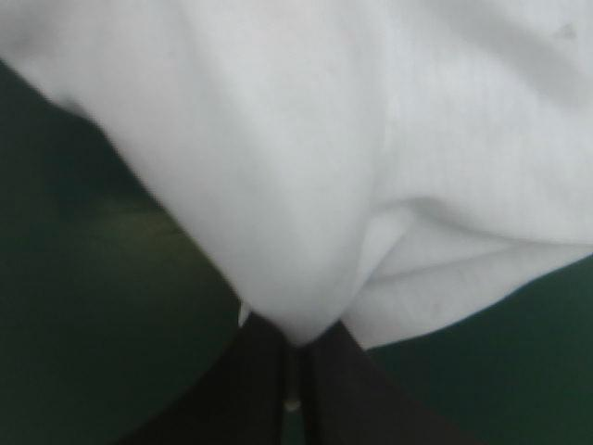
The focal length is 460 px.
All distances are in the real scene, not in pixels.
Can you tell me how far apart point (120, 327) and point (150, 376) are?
0.056ft

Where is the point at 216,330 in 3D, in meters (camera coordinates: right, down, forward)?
(-0.018, 0.031, 0.109)

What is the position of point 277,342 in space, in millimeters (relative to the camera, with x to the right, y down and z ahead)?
(-3, 28, 89)

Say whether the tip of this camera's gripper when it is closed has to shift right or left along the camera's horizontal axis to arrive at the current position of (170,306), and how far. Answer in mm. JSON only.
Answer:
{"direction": "left", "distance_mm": 30}

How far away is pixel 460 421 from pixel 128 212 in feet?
0.35

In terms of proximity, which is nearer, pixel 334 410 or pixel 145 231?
pixel 334 410

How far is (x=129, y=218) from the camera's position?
9.4 centimetres

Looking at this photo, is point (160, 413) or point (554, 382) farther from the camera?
point (554, 382)

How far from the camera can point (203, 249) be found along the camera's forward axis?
0.326ft

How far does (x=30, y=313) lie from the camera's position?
4.08 inches

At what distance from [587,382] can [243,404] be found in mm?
107

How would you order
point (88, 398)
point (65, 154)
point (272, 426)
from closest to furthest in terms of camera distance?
point (272, 426)
point (65, 154)
point (88, 398)

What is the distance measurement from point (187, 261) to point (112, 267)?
16 mm

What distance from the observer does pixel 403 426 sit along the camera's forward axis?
6.2cm

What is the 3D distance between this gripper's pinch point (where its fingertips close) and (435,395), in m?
0.04

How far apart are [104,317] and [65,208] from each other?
0.094 ft

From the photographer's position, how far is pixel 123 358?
4.39 inches

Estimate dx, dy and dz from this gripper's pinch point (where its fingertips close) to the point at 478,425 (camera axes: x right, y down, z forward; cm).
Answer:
(5.1, 3.3, 1.2)

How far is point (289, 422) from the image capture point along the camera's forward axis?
0.13 meters

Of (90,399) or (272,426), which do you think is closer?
(272,426)

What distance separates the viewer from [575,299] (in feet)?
0.37

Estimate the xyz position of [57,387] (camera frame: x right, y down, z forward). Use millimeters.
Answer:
(-58, 47, 115)

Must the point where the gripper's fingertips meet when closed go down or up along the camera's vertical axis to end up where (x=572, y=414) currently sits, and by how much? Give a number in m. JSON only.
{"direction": "down", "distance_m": 0.030}

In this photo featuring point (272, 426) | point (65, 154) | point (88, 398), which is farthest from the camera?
point (88, 398)

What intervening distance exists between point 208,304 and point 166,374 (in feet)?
0.08

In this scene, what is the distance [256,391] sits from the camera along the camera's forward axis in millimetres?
72

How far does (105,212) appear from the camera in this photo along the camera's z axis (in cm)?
9.3
